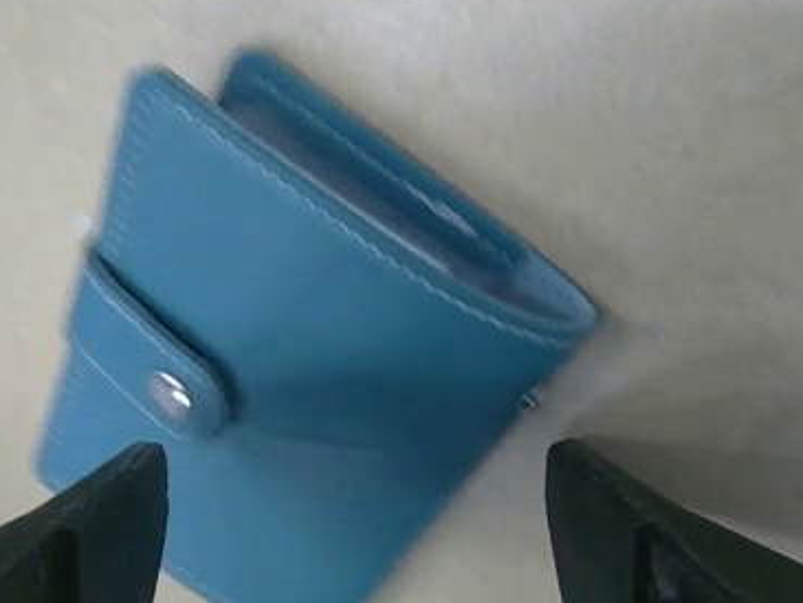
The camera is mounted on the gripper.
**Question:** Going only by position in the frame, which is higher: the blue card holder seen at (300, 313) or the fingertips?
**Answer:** The blue card holder seen at (300, 313)

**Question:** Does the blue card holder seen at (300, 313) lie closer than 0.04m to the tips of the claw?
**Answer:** Yes

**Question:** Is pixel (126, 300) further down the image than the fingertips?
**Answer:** No

